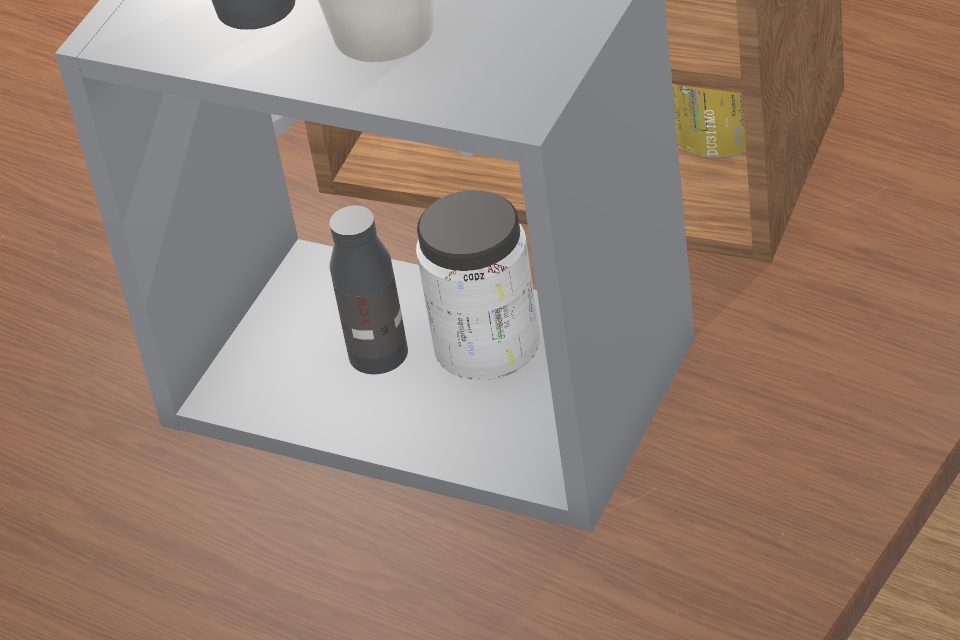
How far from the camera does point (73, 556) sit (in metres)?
1.811

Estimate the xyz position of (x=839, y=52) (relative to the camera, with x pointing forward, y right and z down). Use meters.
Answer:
(2.038, 0.270, -0.201)

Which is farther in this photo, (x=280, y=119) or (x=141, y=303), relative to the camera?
(x=280, y=119)

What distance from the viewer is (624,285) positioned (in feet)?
5.679

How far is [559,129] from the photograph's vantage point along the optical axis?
5.151 ft

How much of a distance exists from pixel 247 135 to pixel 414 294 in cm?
16.6

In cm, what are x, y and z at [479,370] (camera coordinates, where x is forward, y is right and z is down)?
(185.0, 0.0, 3.4)

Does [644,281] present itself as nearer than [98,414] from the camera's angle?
Yes

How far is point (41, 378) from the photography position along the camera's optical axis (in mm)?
1942

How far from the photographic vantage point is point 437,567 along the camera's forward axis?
176.5cm

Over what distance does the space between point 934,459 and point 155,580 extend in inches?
20.44

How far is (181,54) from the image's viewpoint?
5.422ft

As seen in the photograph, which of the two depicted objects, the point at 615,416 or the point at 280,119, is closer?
the point at 615,416

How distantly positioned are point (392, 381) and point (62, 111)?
452 millimetres

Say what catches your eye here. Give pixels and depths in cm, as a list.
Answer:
- jar (477, 285): 179.6 cm

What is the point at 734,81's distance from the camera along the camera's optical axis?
1835 millimetres

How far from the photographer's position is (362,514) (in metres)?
1.807

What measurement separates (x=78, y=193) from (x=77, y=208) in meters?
0.018
